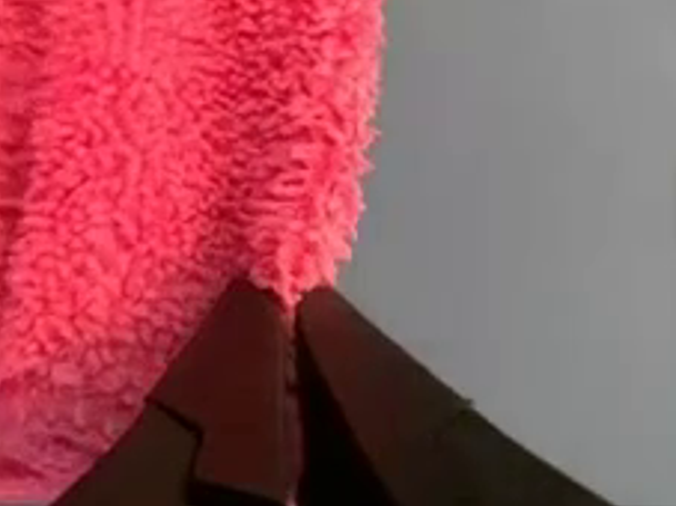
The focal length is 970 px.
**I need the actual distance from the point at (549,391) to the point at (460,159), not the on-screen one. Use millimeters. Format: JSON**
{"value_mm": 74}

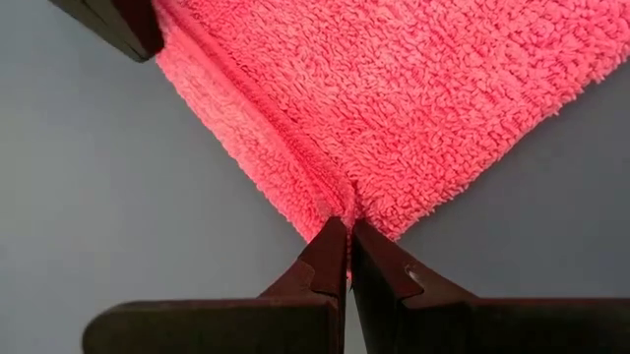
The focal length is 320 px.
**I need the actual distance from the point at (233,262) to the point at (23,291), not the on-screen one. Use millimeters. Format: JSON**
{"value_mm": 200}

